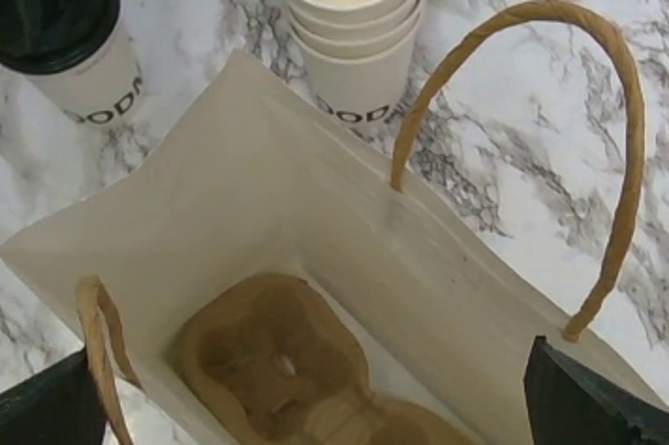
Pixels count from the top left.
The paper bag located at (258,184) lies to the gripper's left.
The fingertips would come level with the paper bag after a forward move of 17.2 centimetres.
